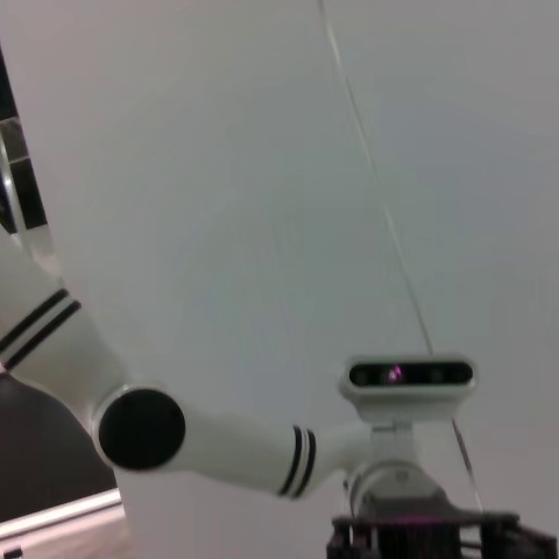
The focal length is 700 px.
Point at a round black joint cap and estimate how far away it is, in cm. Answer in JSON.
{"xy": [143, 424], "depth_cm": 50.6}
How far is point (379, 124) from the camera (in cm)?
93.2
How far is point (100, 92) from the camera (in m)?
0.942
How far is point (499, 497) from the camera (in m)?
0.883
